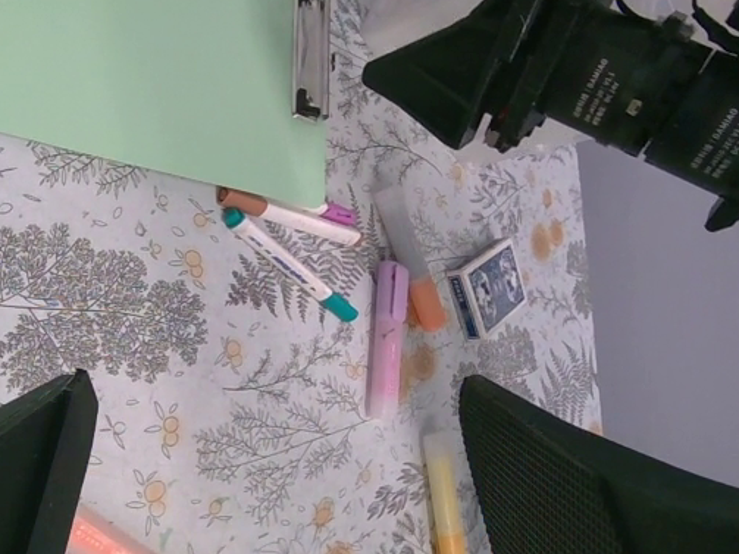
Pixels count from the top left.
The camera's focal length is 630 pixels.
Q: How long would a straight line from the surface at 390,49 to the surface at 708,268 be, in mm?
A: approximately 481 millimetres
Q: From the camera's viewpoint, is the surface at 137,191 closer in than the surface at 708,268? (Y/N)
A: Y
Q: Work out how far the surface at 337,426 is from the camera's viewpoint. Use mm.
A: approximately 439 millimetres
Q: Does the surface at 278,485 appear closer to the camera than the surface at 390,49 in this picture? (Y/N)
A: Y
